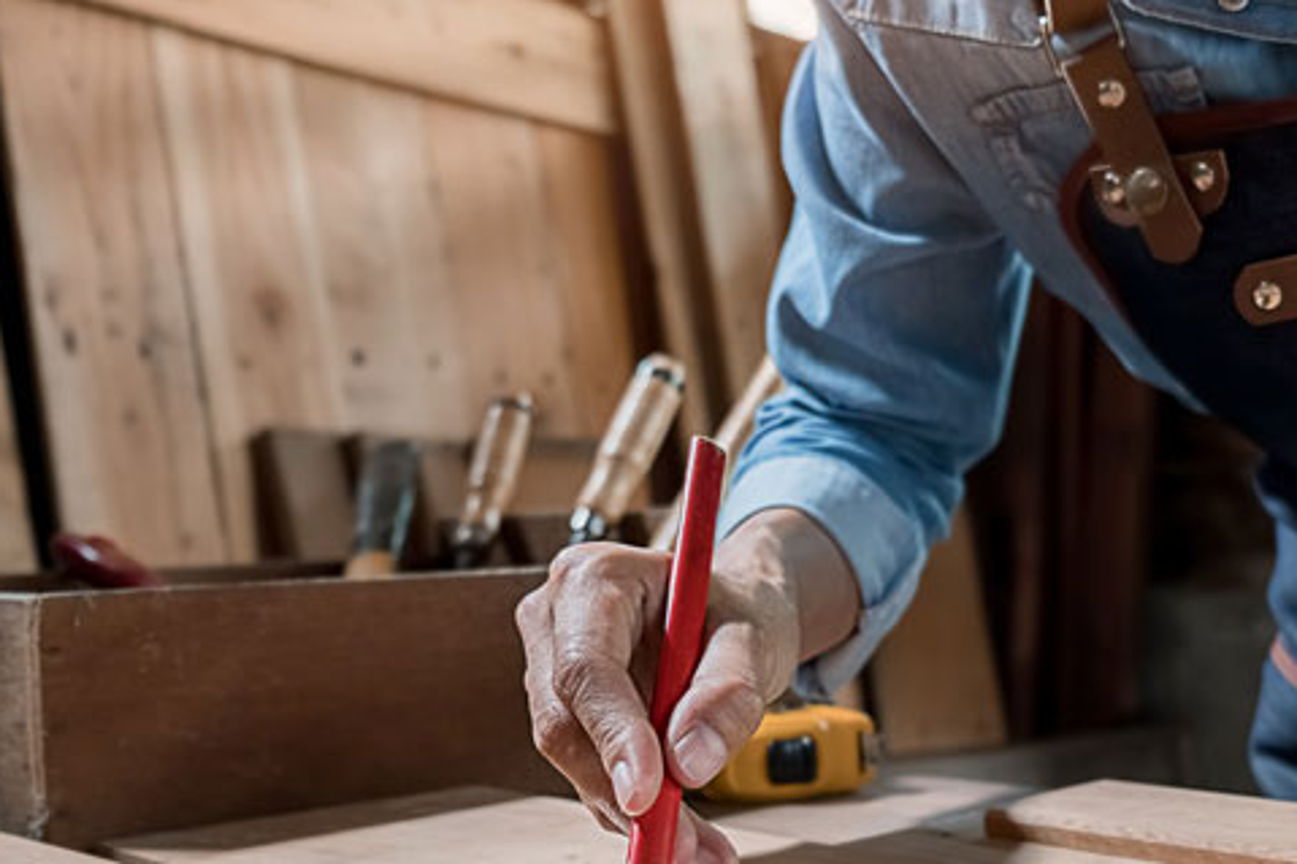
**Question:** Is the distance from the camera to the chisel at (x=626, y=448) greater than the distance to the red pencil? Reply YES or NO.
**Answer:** YES.

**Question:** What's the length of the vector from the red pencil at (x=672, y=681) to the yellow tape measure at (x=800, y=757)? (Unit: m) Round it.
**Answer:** ~0.17m.

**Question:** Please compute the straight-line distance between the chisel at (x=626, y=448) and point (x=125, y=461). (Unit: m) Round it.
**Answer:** ~0.47m.

